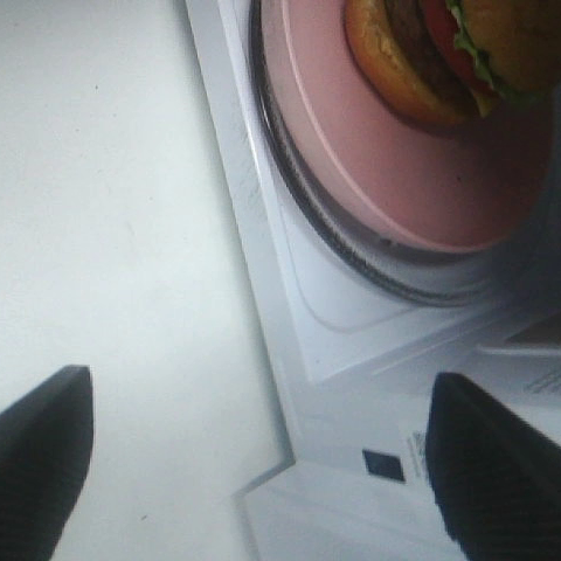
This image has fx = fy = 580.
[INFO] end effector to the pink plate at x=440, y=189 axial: 8 inches
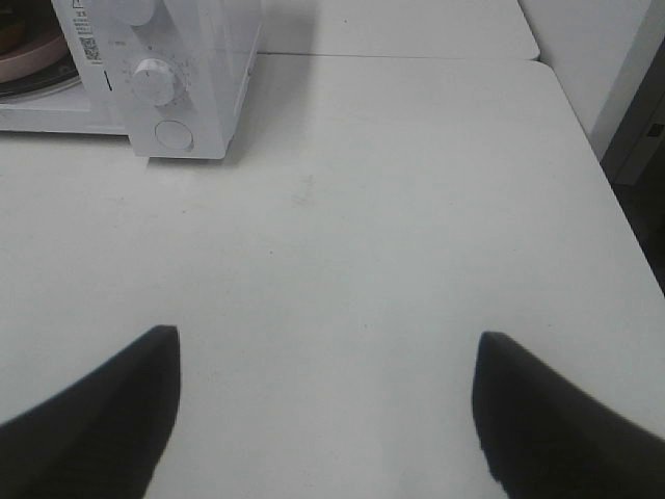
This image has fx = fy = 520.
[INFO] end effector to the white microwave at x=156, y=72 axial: 14 inches
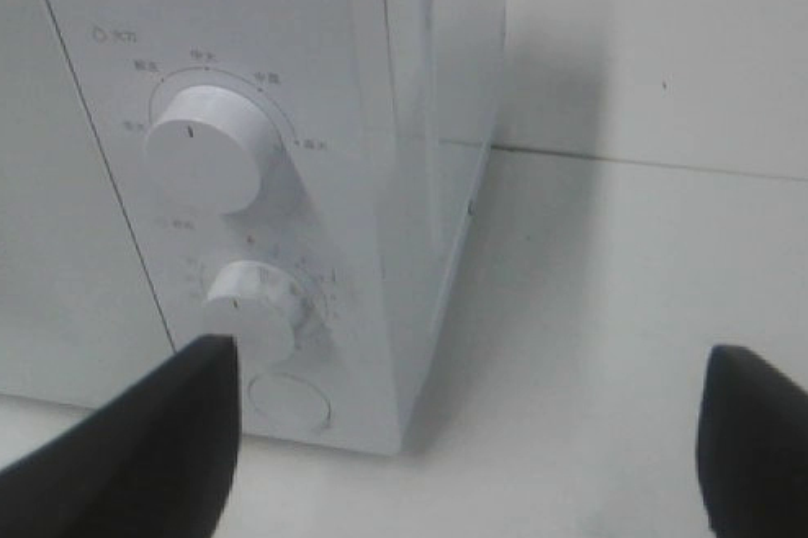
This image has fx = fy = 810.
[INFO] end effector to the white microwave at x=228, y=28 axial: 5 inches
